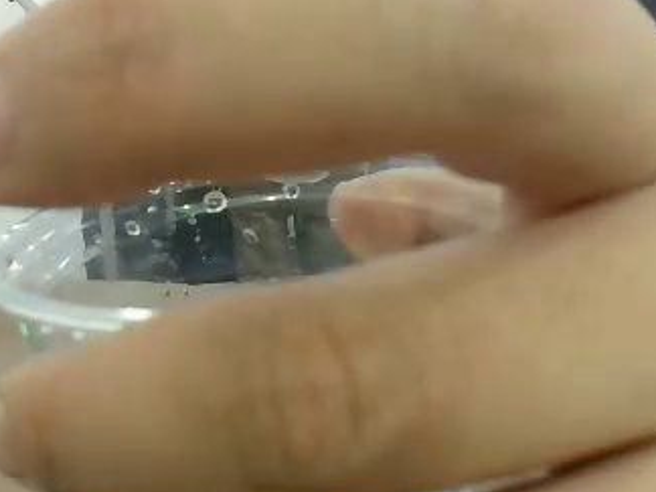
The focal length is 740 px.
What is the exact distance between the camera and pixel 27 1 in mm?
623

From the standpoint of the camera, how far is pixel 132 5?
69 mm

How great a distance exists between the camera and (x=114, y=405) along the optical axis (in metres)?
0.072

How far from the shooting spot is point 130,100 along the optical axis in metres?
0.068

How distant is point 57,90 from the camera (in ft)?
0.221

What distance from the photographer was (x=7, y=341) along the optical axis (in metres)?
0.709

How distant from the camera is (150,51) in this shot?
6.8cm

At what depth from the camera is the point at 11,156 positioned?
68 millimetres

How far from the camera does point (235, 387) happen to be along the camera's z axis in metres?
0.070
